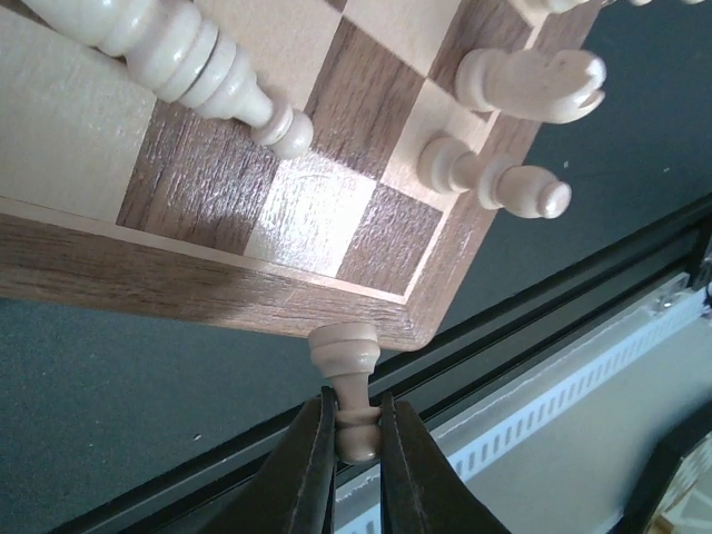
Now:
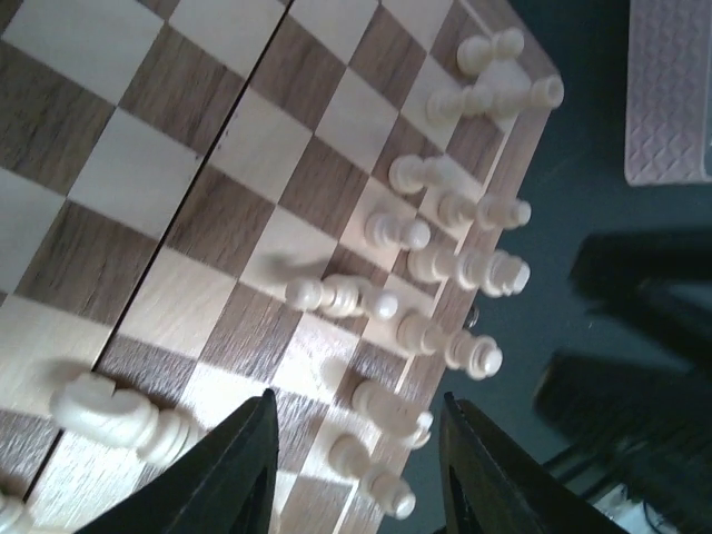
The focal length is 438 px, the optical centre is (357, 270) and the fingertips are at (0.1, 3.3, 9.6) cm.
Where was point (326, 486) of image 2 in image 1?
[412, 207]
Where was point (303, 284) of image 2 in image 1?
out of view
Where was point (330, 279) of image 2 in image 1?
out of view
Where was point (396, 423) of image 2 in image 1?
[545, 81]
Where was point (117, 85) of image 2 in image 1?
out of view
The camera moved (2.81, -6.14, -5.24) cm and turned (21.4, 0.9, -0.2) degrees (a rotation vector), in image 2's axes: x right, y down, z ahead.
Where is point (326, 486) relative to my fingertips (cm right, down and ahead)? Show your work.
Match in image 1: (412, 207)
Lens distortion: small
Without the rotation = (412, 207) rotated by (-21.4, -0.9, 0.2) degrees = (406, 373)
Disparity in y = 373 - 486 = -113 px
Pixels from centre = 373 - 270 = 103 px
Depth = (focal length · move down - pixels from centre · move ahead) / disparity = (438 · (-6.14) - 103 · (-5.24)) / (-113) = (-2689.32 - (-539.72)) / (-113) = -2149.6 / (-113) = 19.0 cm
Right of the camera = (x - centre x) · depth / focal length = (326 - 357) · 19.0 / 438 = -1.3 cm
Down from the camera = (y - centre y) · depth / focal length = (486 - 270) · 19.0 / 438 = 9.4 cm
Offset = (right, down, depth) - fingertips = (-1.3, 9.4, 19.0) - (0.1, 3.3, 9.6) = (-1.4, 6.1, 9.4) cm
If I closed now, would that point be between the fingertips? no
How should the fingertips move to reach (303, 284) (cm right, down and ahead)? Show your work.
Match in image 1: out of view, so can't triangulate
Depth by eye ≈ 15.1 cm
Right of the camera = (x - centre x) · depth / focal length = (303 - 357) · 15.1 / 438 = -1.9 cm
Down from the camera = (y - centre y) · depth / focal length = (284 - 270) · 15.1 / 438 = 0.5 cm
Offset = (right, down, depth) - fingertips = (-1.9, 0.5, 15.1) - (0.1, 3.3, 9.6) = (-2.0, -2.8, 5.5) cm
If I closed now, would that point be between the fingertips? no
